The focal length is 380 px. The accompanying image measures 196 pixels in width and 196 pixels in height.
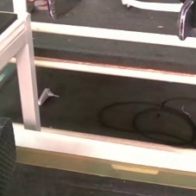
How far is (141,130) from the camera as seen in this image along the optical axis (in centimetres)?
143.0

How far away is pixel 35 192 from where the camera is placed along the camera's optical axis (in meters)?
0.601

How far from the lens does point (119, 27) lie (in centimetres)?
123.2

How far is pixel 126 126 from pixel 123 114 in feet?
0.258

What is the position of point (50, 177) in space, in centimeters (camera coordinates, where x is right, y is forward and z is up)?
(-7.9, 62.8, -13.3)

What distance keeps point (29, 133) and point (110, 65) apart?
0.358 meters

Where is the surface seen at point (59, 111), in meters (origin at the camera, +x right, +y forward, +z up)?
(-0.154, 1.516, -0.056)

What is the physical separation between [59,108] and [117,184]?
941 millimetres

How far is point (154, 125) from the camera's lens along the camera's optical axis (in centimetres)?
146.3

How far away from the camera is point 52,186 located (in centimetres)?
61.2

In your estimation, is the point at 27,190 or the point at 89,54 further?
the point at 89,54

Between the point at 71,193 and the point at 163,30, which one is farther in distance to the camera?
the point at 163,30

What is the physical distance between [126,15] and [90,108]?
41.8 centimetres

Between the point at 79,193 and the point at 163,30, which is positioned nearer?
the point at 79,193

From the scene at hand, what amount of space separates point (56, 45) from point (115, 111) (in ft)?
1.638

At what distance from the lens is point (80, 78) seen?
5.714 feet

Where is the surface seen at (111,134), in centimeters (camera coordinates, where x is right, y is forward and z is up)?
(5.3, 140.2, -13.6)

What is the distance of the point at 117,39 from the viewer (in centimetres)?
111.9

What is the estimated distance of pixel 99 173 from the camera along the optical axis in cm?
68.9

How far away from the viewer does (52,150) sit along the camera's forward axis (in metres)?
0.736

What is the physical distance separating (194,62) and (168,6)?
1.425 feet
